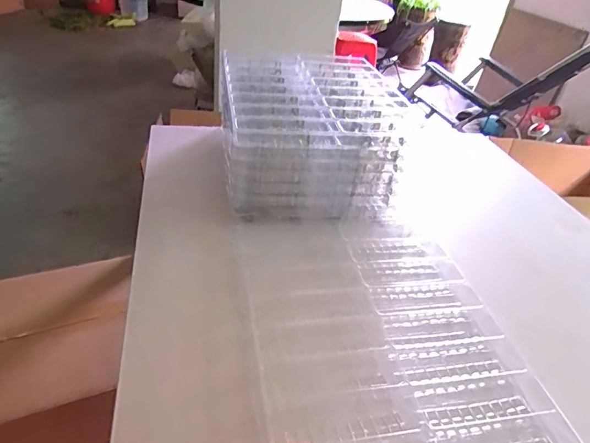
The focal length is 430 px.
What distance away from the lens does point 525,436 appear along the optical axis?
0.486 m

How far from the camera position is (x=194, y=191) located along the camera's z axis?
84.5 cm

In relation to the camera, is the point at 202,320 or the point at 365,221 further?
the point at 365,221

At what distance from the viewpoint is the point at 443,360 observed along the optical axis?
559 millimetres

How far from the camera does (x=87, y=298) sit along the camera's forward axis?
910mm

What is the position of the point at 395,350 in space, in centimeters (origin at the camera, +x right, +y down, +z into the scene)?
(13.0, 16.7, 55.3)

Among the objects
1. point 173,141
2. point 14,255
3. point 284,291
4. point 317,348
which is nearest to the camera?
point 317,348

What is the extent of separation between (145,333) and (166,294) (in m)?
0.073

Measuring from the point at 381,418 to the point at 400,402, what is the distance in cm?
3.4

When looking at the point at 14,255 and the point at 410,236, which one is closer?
the point at 410,236

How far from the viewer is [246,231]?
2.351ft

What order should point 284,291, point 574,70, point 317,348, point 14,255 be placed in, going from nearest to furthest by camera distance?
point 317,348 < point 284,291 < point 14,255 < point 574,70

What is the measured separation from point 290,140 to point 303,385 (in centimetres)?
36.4

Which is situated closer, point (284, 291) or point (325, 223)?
point (284, 291)

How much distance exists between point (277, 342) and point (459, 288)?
298mm

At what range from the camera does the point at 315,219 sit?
0.741 m

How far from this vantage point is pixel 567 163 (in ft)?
7.654

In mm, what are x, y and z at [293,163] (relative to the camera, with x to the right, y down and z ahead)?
(-3, -94, 690)

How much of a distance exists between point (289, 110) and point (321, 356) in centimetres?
44.1

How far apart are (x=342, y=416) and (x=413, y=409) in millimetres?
87

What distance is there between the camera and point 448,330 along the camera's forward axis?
0.602 meters

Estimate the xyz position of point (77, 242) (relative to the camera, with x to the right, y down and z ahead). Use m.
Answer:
(-1.006, 0.098, 1.980)

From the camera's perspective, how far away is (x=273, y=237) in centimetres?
70.9
